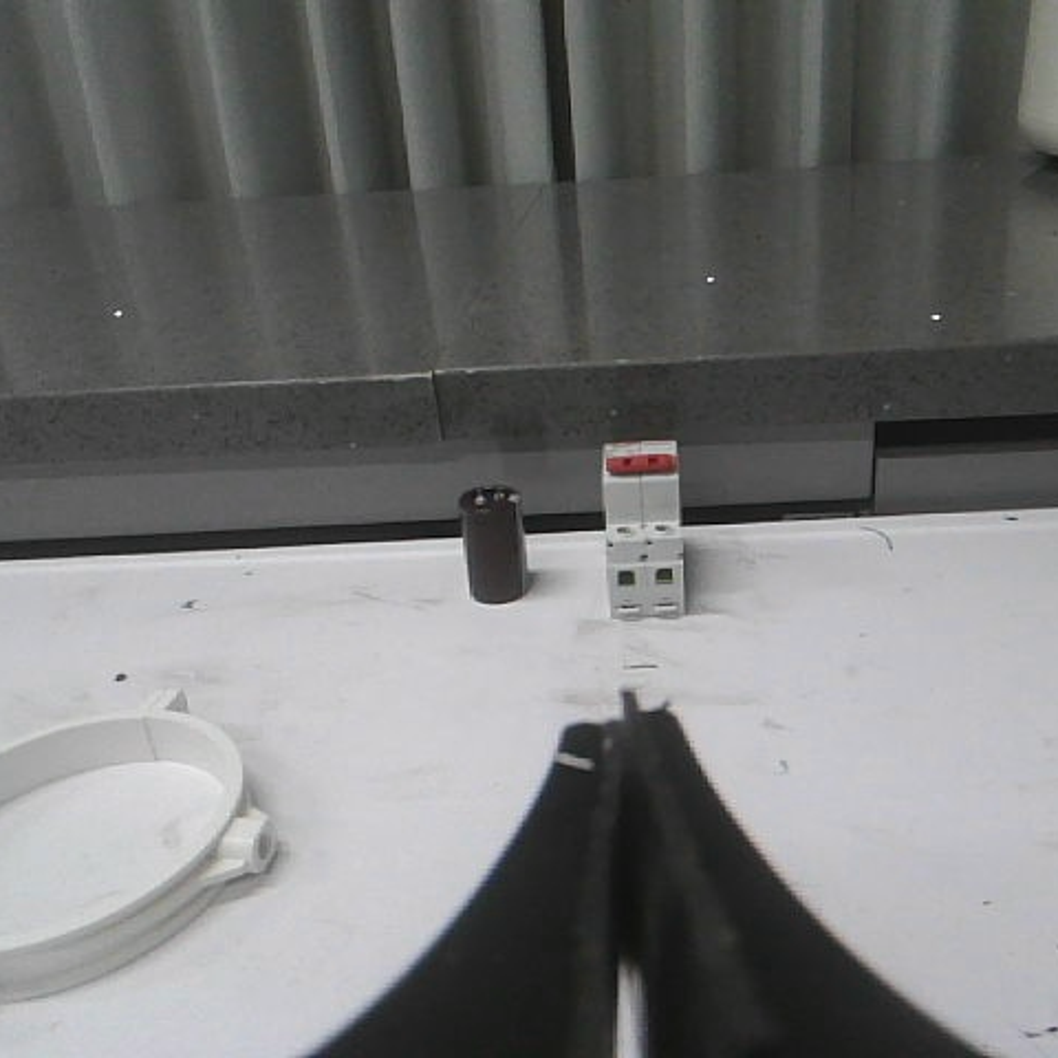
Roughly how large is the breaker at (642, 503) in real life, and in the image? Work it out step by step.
True span ~ 8.1 cm
Opposite edges: (639, 441), (648, 615)
Span in the image = sqrt((648 - 639)**2 + (615 - 441)**2) = 174 px
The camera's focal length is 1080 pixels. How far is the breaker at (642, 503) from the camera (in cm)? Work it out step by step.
Distance from the camera = focal length * true span / span in the image = 1080 * 8.1 / 174 = 50.3 cm
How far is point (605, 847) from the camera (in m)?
0.086
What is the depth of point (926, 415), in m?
0.560
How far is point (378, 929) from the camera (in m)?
0.349
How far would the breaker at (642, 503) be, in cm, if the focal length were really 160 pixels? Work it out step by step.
Distance from the camera = focal length * true span / span in the image = 160 * 8.1 / 174 = 7.4 cm
